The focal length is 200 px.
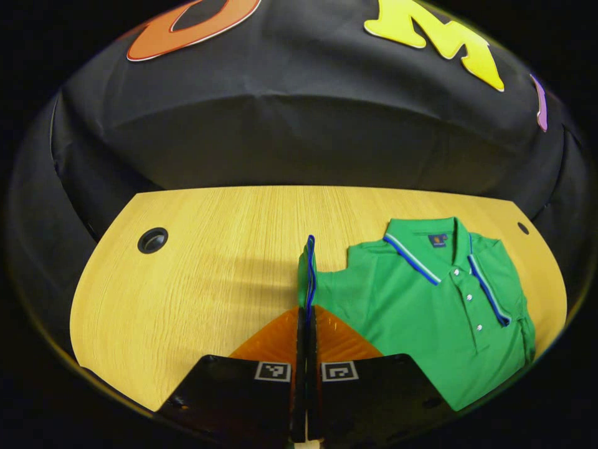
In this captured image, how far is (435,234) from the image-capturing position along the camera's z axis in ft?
0.831

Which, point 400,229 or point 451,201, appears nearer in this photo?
point 400,229

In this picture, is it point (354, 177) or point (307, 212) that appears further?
point (354, 177)

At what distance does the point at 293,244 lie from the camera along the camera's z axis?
24.6cm

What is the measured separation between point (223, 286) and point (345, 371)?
170 millimetres

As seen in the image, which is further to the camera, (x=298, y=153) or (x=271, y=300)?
(x=298, y=153)

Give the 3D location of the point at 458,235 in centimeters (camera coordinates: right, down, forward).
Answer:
(25.2, 1.8, 24.1)

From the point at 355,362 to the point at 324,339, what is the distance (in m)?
0.033

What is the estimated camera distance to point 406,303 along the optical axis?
17.6cm

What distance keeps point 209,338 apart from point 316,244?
174 mm

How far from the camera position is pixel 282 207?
0.303m

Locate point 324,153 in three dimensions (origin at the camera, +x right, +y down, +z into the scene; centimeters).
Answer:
(4.0, -13.2, 30.7)

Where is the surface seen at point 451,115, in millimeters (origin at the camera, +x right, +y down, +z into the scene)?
(274, -232, 228)

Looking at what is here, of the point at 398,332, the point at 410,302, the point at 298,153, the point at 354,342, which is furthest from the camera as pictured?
the point at 298,153

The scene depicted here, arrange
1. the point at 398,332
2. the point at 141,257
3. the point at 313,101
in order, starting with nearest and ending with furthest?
1. the point at 398,332
2. the point at 141,257
3. the point at 313,101

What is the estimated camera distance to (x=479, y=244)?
0.228 m

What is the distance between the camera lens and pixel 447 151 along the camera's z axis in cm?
28.6

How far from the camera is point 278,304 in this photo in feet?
0.596

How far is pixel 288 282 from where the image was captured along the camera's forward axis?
20.1 centimetres

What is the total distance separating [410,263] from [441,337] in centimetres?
11.5

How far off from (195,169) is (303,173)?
197 mm

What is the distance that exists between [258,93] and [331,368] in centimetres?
33.7

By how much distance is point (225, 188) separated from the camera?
344 millimetres
